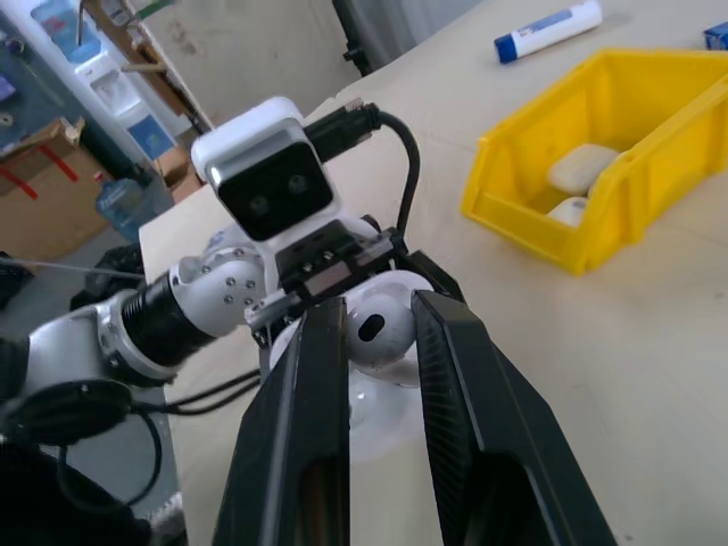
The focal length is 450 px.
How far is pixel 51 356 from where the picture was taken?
0.28 m

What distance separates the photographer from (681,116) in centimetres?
26.8

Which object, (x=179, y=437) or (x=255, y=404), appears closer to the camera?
(x=255, y=404)

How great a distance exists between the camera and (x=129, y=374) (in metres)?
0.29

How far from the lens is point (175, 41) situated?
98.4 cm

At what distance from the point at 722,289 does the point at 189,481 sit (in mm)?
380

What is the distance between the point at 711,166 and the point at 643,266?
0.312 feet

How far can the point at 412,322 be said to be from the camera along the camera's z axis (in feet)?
0.32

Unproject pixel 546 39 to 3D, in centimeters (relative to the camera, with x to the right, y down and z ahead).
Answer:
(24.8, -30.4, 57.8)

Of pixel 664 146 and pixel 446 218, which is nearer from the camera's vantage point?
pixel 664 146

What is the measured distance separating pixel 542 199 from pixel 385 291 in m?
0.32

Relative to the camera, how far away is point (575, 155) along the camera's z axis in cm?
37.0

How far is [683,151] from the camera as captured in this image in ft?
0.93

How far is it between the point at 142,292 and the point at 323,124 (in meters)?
0.18

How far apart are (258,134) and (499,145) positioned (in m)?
0.23

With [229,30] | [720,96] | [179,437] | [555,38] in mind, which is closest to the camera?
[720,96]

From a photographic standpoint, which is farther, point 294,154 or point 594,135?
point 594,135

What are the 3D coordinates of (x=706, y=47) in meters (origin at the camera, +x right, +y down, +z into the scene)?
(0.345, -0.222, 0.436)

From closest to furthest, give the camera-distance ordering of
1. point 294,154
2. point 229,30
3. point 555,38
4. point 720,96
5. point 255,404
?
point 255,404 → point 294,154 → point 720,96 → point 555,38 → point 229,30

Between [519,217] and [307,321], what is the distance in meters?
0.28

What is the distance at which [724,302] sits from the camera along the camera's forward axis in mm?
260

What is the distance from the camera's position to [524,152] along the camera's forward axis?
0.36 m

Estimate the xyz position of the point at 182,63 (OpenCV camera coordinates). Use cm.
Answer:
(-39.7, -47.7, 101.3)
